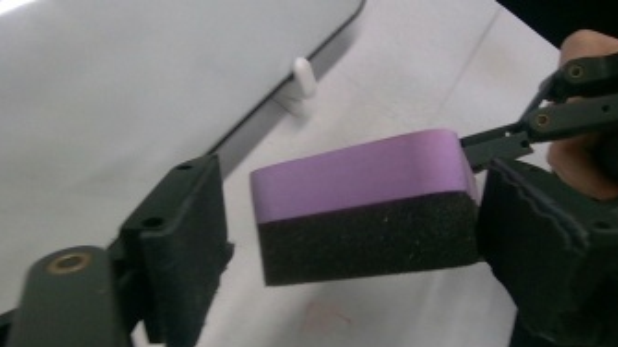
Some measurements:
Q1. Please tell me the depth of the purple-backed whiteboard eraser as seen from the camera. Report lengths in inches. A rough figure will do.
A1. The purple-backed whiteboard eraser appears at a camera distance of 4 inches.

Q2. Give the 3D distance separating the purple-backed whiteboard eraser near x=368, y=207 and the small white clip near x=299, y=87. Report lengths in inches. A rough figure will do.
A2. distance from the purple-backed whiteboard eraser near x=368, y=207 to the small white clip near x=299, y=87 is roughly 6 inches

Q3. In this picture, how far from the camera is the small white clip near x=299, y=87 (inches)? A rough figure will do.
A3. Measured from the camera, the small white clip near x=299, y=87 is 9 inches away.

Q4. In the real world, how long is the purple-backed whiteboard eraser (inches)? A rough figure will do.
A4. The real-world length of the purple-backed whiteboard eraser comes to approximately 2 inches.

